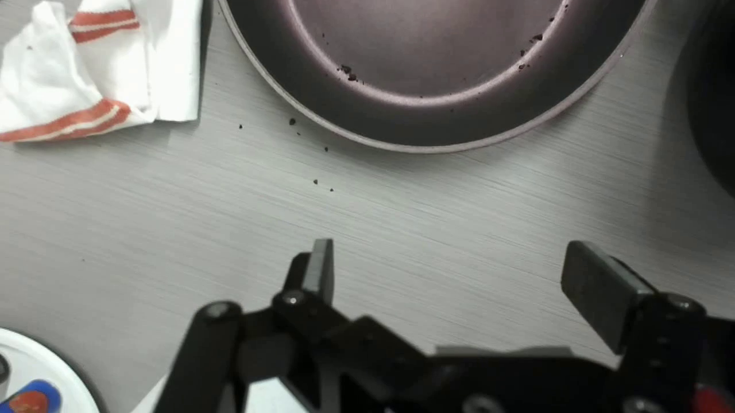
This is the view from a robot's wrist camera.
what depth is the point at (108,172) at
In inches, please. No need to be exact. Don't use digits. fifteen inches
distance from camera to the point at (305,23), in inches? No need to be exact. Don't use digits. fourteen inches
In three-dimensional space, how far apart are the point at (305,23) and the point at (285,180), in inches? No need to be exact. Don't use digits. five inches
